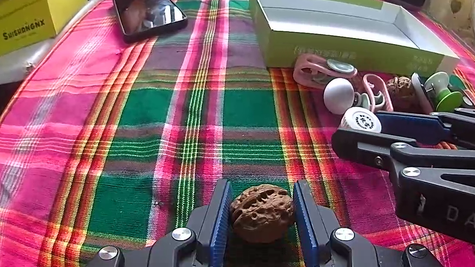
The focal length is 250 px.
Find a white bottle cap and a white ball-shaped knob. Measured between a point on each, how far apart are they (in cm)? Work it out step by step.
White bottle cap: at (360, 121), depth ≈ 14.9 cm
White ball-shaped knob: at (338, 95), depth ≈ 16.5 cm
Gap across the image ≈ 2.1 cm
Depth gap = 16.5 - 14.9 = 1.6 cm
Straight-line distance = sqrt(gap across the image^2 + depth gap^2) = sqrt(2.1^2 + 1.6^2) = 2.6 cm
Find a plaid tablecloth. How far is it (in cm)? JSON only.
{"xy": [109, 133], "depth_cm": 14.5}
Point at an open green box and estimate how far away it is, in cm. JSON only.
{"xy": [345, 41], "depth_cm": 19.3}
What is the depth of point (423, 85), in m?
0.167
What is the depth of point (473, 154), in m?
0.072
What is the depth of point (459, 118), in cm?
11.7
